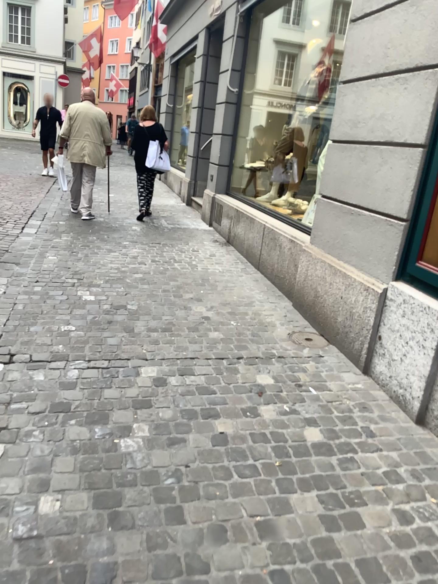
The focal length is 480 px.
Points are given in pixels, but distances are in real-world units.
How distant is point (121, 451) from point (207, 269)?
115 inches

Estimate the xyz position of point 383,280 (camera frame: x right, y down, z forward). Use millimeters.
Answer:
(980, -30, 2871)

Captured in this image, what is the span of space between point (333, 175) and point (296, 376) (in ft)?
5.13

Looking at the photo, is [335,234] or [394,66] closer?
[394,66]

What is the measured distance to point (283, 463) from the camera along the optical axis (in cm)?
209

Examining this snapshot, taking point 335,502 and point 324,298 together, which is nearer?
point 335,502

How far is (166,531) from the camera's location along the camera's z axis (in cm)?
167

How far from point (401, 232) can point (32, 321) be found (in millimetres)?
2388

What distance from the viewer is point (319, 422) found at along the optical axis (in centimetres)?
241

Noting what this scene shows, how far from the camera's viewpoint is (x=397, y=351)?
2691 millimetres

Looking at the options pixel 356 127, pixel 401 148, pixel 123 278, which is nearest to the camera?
pixel 401 148

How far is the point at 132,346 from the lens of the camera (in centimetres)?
303

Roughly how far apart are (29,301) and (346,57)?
9.45ft

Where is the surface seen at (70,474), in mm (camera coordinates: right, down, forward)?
(-576, 738, 1890)

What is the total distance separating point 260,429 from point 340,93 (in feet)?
8.06

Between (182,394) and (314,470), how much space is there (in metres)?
0.80

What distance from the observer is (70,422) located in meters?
2.21

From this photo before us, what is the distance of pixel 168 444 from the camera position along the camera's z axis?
6.98 ft

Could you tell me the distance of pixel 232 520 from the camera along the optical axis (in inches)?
69.0

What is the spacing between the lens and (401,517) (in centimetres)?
184

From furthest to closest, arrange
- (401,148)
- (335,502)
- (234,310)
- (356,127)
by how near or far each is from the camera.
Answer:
(234,310)
(356,127)
(401,148)
(335,502)

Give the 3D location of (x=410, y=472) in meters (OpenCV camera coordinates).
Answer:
(0.84, 0.81, 2.11)

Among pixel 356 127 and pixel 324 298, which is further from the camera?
pixel 324 298
